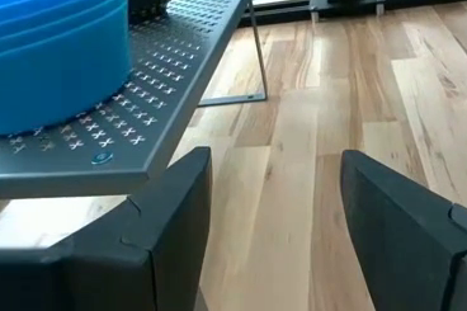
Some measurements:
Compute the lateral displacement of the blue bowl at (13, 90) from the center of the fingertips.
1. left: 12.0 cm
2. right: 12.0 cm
1
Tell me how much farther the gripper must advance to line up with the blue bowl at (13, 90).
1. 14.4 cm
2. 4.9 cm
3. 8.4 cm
3
